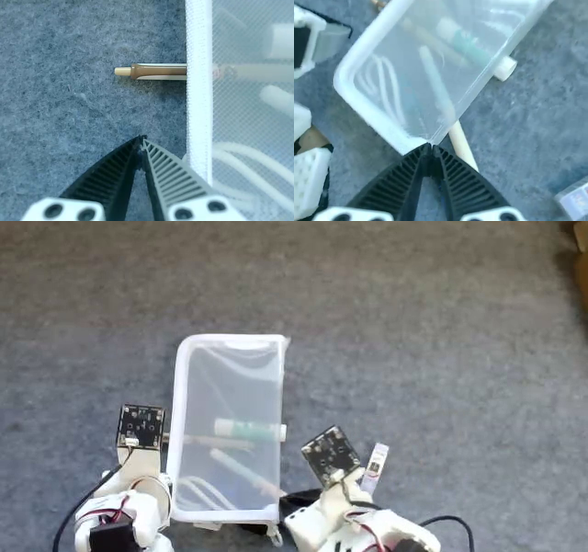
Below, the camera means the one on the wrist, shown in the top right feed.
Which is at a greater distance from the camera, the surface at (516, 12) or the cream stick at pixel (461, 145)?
surface at (516, 12)
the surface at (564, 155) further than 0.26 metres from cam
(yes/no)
no
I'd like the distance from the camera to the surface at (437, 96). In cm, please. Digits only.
18.8
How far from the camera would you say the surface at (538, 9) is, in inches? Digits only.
7.7
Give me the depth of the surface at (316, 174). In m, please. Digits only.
0.172
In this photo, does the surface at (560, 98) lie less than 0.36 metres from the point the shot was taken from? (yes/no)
yes
